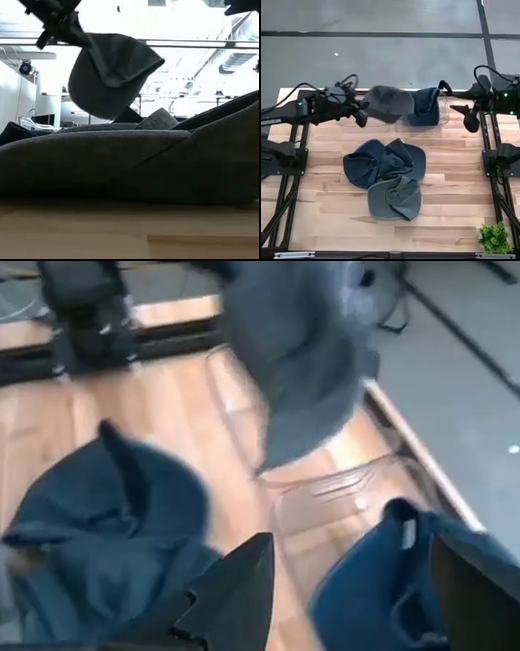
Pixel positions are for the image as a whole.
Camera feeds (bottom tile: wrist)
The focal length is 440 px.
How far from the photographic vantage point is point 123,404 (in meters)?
0.69

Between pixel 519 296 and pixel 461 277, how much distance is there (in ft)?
1.34

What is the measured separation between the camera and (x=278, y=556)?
50.2cm

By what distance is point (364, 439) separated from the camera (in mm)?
629

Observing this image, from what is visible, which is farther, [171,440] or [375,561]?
[171,440]

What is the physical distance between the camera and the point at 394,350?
2317mm

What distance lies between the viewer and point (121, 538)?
1.608 feet

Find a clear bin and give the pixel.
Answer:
(344,487)

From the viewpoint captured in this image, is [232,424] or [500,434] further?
[500,434]

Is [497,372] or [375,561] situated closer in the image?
[375,561]

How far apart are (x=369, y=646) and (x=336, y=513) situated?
18.2 cm

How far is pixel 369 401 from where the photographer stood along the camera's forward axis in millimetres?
675

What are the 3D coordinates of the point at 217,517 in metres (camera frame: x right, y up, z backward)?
(-0.051, -0.076, -0.544)

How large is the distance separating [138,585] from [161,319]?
0.56m

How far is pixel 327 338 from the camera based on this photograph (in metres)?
0.34

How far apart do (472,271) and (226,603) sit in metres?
3.53

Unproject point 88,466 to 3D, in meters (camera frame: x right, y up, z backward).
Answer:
(-0.211, -0.013, -0.572)

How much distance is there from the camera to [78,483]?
0.56 meters
